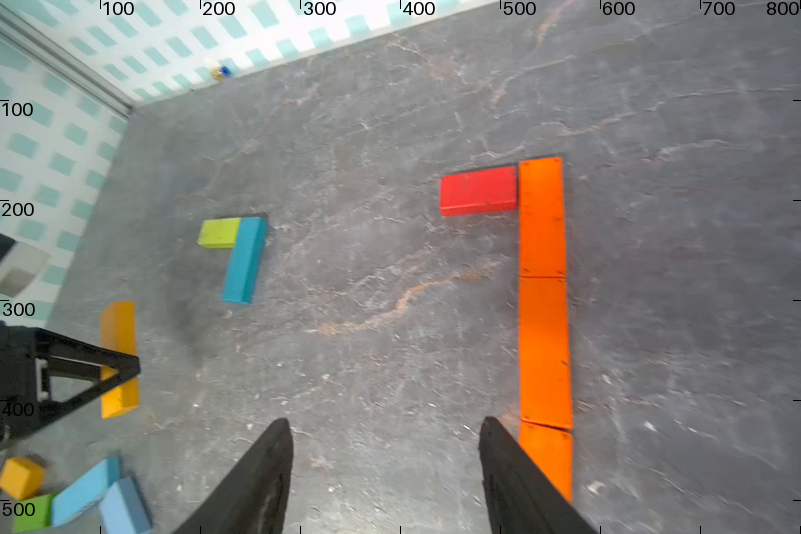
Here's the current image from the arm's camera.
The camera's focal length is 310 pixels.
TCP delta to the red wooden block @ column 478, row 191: 7.3 centimetres to the right; 2.7 centimetres up; 19.1 centimetres forward
